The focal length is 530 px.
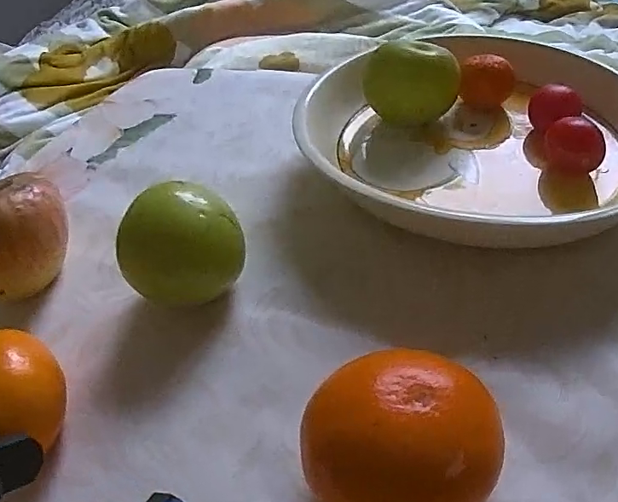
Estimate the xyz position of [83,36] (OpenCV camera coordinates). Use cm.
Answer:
(-49.8, -47.7, 99.6)

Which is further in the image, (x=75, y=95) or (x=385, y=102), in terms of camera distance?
(x=75, y=95)

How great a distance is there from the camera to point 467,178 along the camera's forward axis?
0.25m

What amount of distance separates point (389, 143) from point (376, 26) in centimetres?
68.0

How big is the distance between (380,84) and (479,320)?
0.14 m

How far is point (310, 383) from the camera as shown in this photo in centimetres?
18.8

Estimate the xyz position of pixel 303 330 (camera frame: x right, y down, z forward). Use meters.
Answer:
(-0.003, 0.031, 0.208)

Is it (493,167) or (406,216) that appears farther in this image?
(493,167)

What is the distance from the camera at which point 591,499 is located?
135mm

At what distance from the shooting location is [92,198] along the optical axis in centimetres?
31.6

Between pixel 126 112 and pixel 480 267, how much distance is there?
1.033 ft

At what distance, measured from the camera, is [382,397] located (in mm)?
130

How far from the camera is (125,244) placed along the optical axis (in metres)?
0.20

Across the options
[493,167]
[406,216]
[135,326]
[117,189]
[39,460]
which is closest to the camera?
[39,460]

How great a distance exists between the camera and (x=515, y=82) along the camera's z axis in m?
0.28

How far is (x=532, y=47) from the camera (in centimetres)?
30.5

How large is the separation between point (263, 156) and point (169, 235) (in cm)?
12.2

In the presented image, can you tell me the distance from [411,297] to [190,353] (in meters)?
0.09

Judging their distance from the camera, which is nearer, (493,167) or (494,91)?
(493,167)

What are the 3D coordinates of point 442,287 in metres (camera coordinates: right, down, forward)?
(0.055, 0.015, 0.210)

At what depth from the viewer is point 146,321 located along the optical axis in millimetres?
229

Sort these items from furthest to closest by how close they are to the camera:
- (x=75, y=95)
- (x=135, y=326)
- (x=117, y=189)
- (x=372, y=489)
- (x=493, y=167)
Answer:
(x=75, y=95) > (x=117, y=189) > (x=493, y=167) > (x=135, y=326) > (x=372, y=489)
